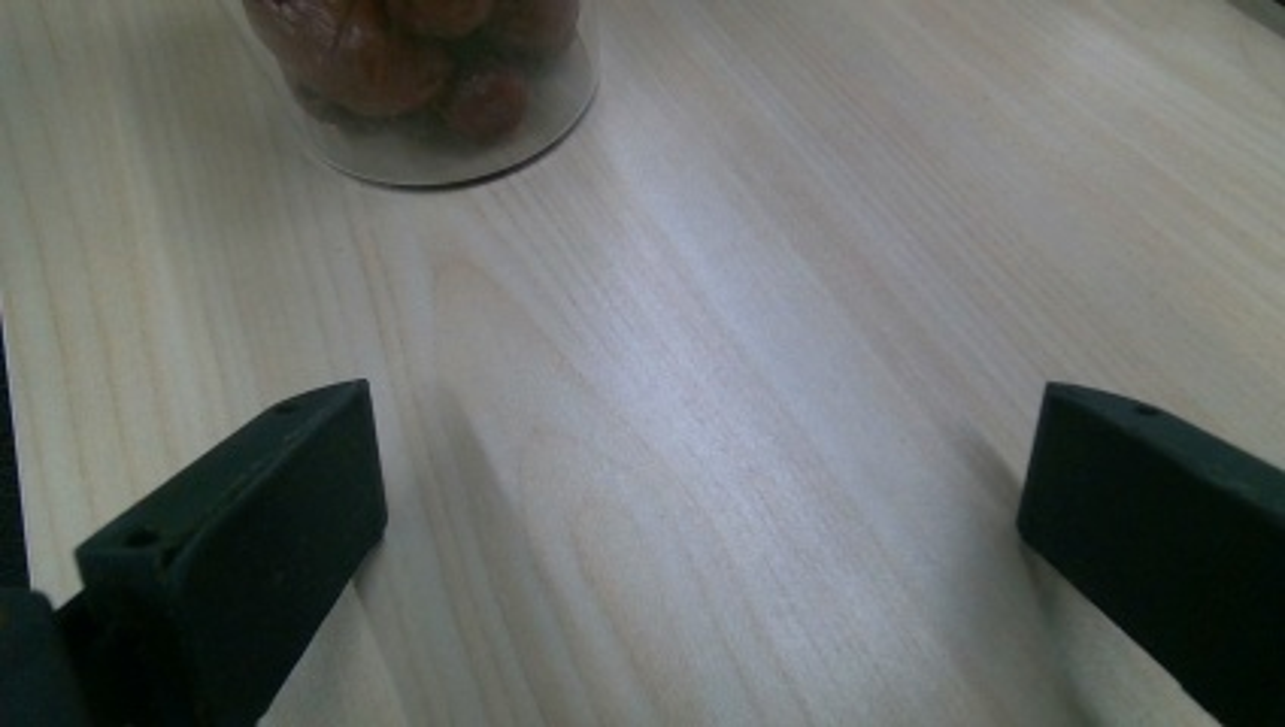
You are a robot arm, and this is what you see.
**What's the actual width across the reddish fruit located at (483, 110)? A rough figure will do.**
13 mm

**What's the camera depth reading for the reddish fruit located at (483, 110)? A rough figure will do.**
115 mm

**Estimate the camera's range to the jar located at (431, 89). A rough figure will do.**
109 mm

